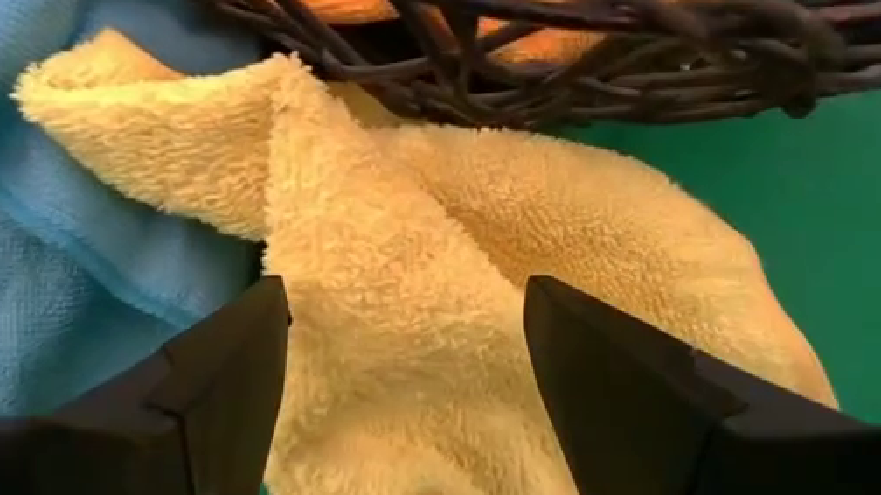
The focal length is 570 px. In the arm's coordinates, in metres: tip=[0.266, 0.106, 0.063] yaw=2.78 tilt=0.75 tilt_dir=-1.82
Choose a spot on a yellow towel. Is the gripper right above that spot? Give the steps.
Yellow towel: at (411, 216)
Where the gripper would land: (412, 320)
Offset right in the image ≈ 0.000 m
Offset up in the image ≈ 0.022 m
Image right, in the arm's axes = (cos(yaw), sin(yaw)) = (cos(2.78), sin(2.78)) = (-0.935, 0.354)
Image up, in the arm's axes = (-sin(yaw), cos(yaw)) = (-0.354, -0.935)
Move = offset right * image right + offset up * image up = 0.000 * (-0.935, 0.354) + 0.022 * (-0.354, -0.935) = (-0.008, -0.021) m
Goal = tip + move = (0.266, 0.106) + (-0.008, -0.021) = (0.258, 0.085) m
Distance to move = sqrt((-0.008)^2 + (-0.021)^2) = 0.022 m
Lined up (within 0.02 m)? 0.022 >= 0.02, so no
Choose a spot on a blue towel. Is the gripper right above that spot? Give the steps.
Blue towel: at (2, 280)
Where the gripper would land: (412, 320)
Offset right in the image ≈ -0.107 m
Offset up in the image ≈ 0.014 m
Image right, in the arm's axes = (cos(yaw), sin(yaw)) = (cos(2.78), sin(2.78)) = (-0.935, 0.354)
Image up, in the arm's axes = (-sin(yaw), cos(yaw)) = (-0.354, -0.935)
Move = offset right * image right + offset up * image up = -0.107 * (-0.935, 0.354) + 0.014 * (-0.354, -0.935) = (0.095, -0.051) m
Goal = tip + move = (0.266, 0.106) + (0.095, -0.051) = (0.361, 0.055) m
Distance to move = sqrt(0.095^2 + (-0.051)^2) = 0.108 m
Lined up (within 0.02 m)? 0.108 >= 0.02, so no
